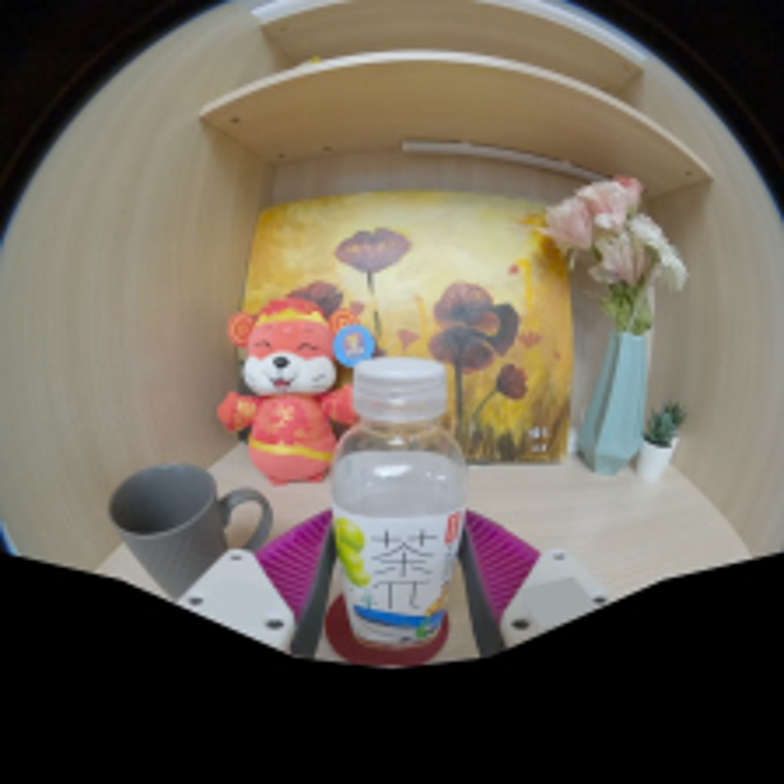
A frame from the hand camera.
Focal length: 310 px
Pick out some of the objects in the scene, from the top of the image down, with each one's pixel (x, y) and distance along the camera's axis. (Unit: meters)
- pink flower bouquet: [603, 222], 0.232 m
- yellow flower painting: [474, 285], 0.390 m
- red plush toy: [288, 369], 0.317 m
- blue vase: [610, 432], 0.329 m
- gray mug: [173, 519], 0.178 m

